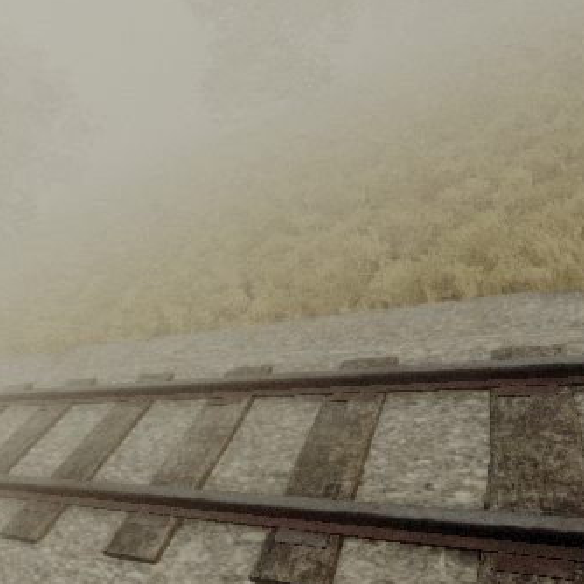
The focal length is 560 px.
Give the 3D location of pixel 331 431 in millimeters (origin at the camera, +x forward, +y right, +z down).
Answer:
(5139, 287, 1152)

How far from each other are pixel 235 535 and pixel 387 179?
9.10 meters

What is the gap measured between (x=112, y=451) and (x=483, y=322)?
13.4 ft

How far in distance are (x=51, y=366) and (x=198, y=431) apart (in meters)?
4.64

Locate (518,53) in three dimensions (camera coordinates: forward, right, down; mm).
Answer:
(22365, 8552, -9293)

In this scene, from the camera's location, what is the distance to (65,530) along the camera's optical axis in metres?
5.11

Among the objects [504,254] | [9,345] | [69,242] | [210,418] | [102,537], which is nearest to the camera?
[102,537]

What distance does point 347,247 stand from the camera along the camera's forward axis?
996 centimetres

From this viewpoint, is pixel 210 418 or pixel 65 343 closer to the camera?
pixel 210 418

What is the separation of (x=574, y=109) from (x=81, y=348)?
1120 cm

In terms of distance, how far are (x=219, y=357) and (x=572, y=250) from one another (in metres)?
4.38

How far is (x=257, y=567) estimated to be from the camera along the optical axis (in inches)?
161

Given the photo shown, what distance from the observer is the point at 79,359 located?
9.04 metres

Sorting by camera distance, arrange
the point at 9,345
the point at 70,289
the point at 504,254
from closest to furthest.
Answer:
the point at 504,254 → the point at 9,345 → the point at 70,289

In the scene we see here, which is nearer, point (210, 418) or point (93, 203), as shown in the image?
point (210, 418)

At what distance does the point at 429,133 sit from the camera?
14.9 meters

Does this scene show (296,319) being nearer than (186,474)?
No

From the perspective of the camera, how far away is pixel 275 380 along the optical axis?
229 inches

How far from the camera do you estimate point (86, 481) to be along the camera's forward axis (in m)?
5.24

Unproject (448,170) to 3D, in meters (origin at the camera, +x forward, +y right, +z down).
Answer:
(11.99, 3.12, -2.56)

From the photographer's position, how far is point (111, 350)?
8936 millimetres

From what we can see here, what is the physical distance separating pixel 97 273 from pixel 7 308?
2.49 meters
